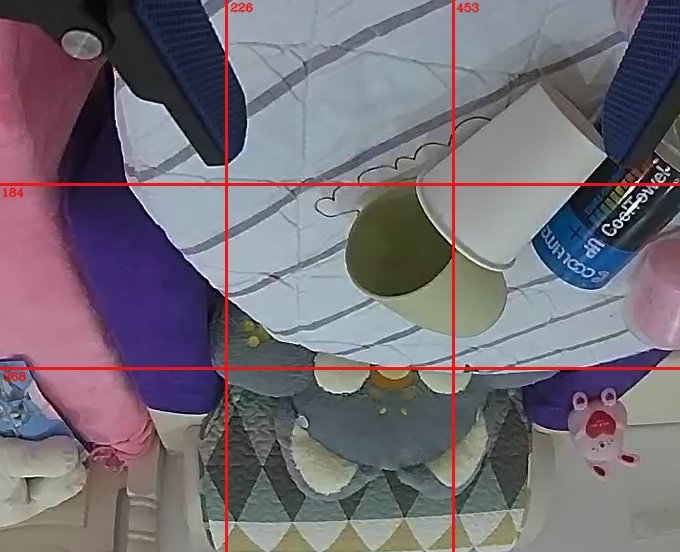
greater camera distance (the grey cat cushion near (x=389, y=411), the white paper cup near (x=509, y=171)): the grey cat cushion
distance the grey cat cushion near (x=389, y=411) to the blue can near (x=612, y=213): 72.7 cm
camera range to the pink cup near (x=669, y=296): 36.6 cm
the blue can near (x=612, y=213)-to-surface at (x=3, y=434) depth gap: 63.1 cm
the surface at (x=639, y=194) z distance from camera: 27.0 cm
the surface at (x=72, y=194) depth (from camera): 61.0 cm
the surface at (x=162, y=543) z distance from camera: 111.2 cm
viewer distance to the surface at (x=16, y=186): 55.4 cm
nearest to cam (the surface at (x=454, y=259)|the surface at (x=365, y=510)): the surface at (x=454, y=259)
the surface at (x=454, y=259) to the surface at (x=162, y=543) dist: 109.5 cm
